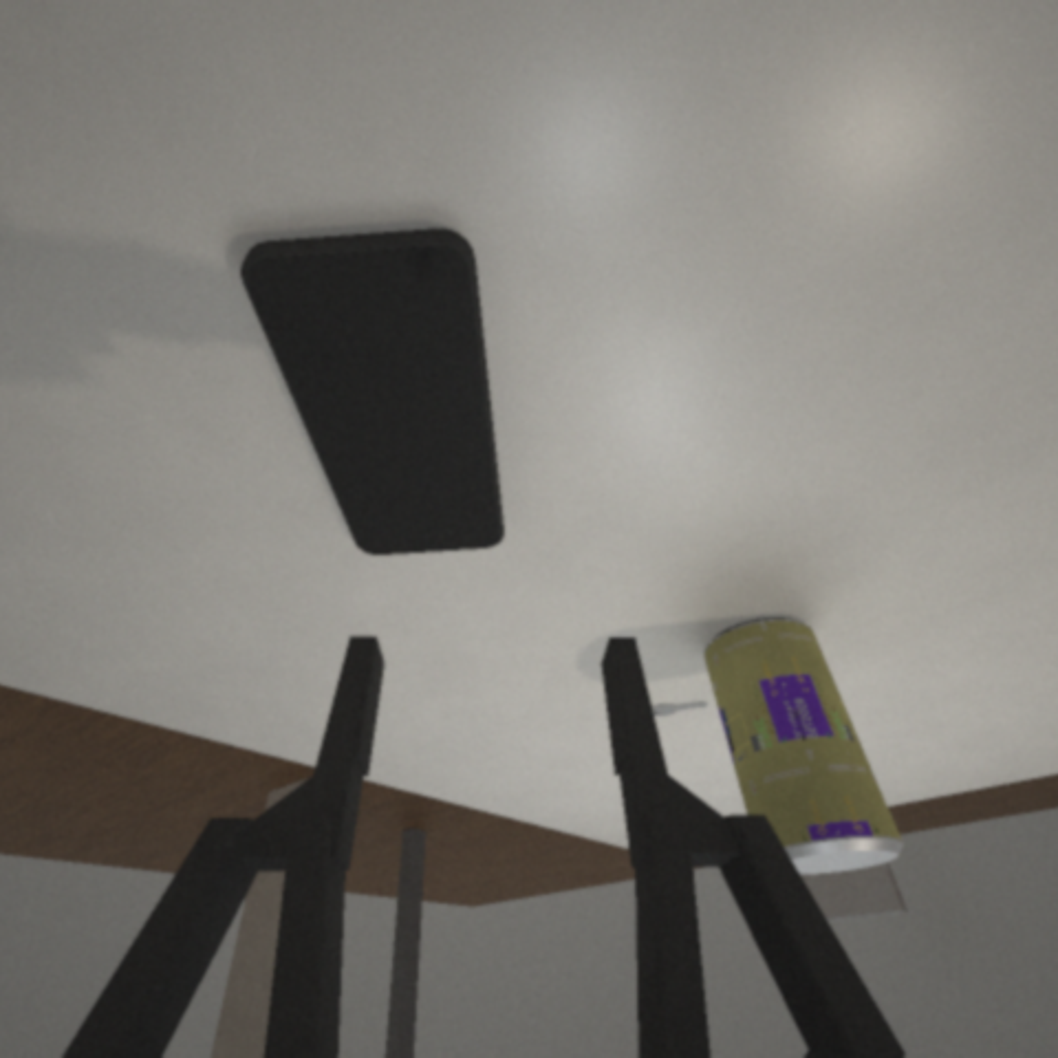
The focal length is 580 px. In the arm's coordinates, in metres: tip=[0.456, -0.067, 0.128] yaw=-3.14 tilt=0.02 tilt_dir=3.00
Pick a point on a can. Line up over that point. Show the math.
Can: pixel (799, 748)
Where the gripper would land: (489, 393)
Gap right in the image ≈ 0.154 m
Gap up in the image ≈ -0.162 m
Image right, in the arm's axes = (cos(yaw), sin(yaw)) = (cos(-3.14), sin(-3.14)) = (-1.000, -0.002)
Image up, in the arm's axes = (-sin(yaw), cos(yaw)) = (0.002, -1.000)
Move = gap right · image right + gap up · image up = 0.154 · (-1.000, -0.002) + (-0.162) · (0.002, -1.000) = (-0.154, 0.162) m
Target = tip + move = (0.456, -0.067) + (-0.154, 0.162) = (0.302, 0.095) m
Length of the move = √((-0.154)² + 0.162²) = 0.224 m
Lined up before the move (within 0.02 m)? 0.224 ≥ 0.02, so no
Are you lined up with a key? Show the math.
Key: pixel (675, 708)
Where the gripper would land: (489, 393)
Gap right in the image ≈ 0.140 m
Gap up in the image ≈ -0.288 m
Image right, in the arm's axes = (cos(yaw), sin(yaw)) = (cos(-3.14), sin(-3.14)) = (-1.000, -0.002)
Image up, in the arm's axes = (-sin(yaw), cos(yaw)) = (0.002, -1.000)
Move = gap right · image right + gap up · image up = 0.140 · (-1.000, -0.002) + (-0.288) · (0.002, -1.000) = (-0.141, 0.288) m
Target = tip + move = (0.456, -0.067) + (-0.141, 0.288) = (0.315, 0.221) m
Length of the move = √((-0.141)² + 0.288²) = 0.321 m
Lined up (within 0.02 m)? 0.321 ≥ 0.02, so no
